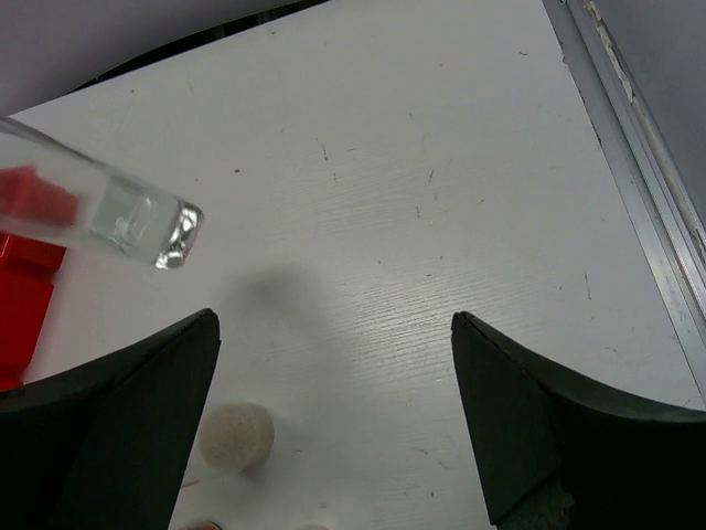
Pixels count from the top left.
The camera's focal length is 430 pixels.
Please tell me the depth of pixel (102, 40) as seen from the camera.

61.2 cm, roughly.

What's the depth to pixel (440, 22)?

Roughly 50.8 cm from the viewpoint.

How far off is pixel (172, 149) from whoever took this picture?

Approximately 55.8 cm.

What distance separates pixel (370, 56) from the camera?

Looks like 52.0 cm.

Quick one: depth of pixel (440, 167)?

The camera is 45.5 cm from pixel (440, 167).

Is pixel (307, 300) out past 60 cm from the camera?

No

